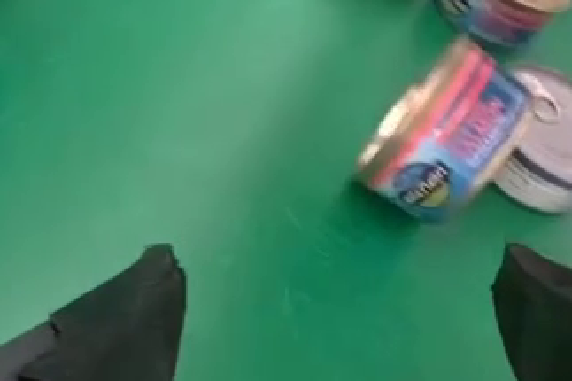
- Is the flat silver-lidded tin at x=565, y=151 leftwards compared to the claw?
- no
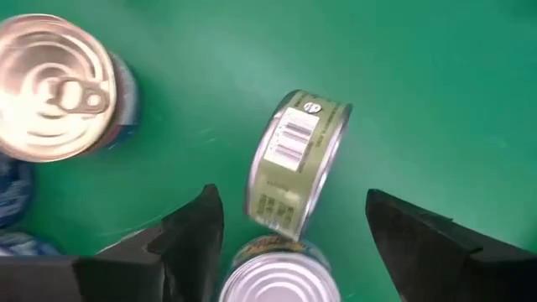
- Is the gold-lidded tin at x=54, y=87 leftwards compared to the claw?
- yes
